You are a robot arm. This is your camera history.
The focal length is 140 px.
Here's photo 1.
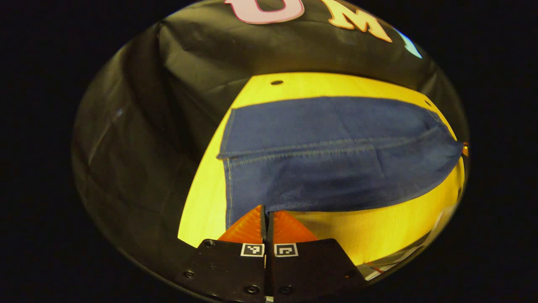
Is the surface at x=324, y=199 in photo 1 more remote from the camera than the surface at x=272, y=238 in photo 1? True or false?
true
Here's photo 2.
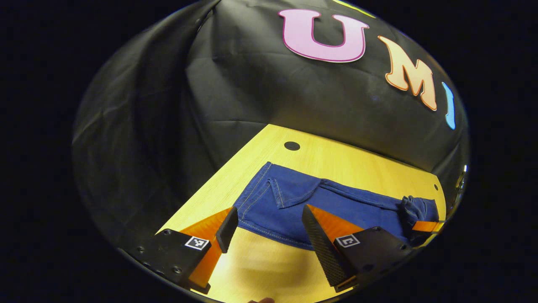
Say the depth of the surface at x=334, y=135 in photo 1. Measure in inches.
It's about 7.2 in away.
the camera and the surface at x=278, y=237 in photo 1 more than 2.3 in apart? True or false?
true
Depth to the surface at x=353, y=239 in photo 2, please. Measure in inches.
Around 2.2 in.
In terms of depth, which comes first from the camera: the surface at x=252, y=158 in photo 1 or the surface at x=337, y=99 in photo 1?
It's the surface at x=252, y=158 in photo 1.
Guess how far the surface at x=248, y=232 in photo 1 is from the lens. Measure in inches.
Roughly 3.1 in.
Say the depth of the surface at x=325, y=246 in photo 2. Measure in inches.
Roughly 2.6 in.
